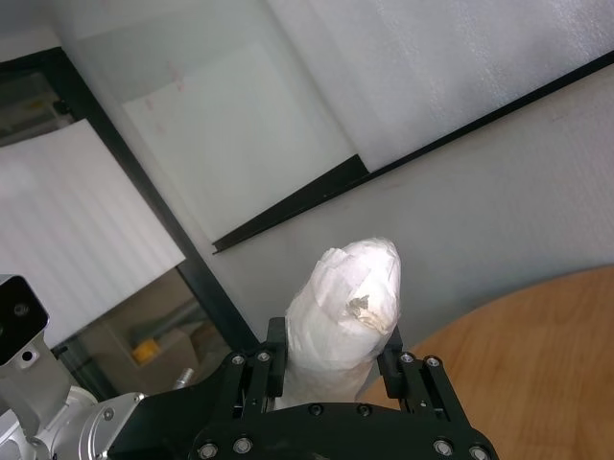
Input: Which would the camera see as farther away: the point at (16, 159) or the point at (208, 64)?
Output: the point at (16, 159)
Input: Does the point at (24, 286) fall at a range of less than 100 mm from the camera? Yes or no?
Output: no
Input: From where this photo was taken, how far away is the point at (531, 381)?
Output: 393 mm
Input: the depth at the point at (228, 414)?
Output: 116 mm
Input: Of the point at (9, 188) and the point at (588, 77), which is a longer way from the camera?
Output: the point at (9, 188)
Input: So how far is the point at (228, 414) from the point at (16, 159)?
Output: 2285 mm
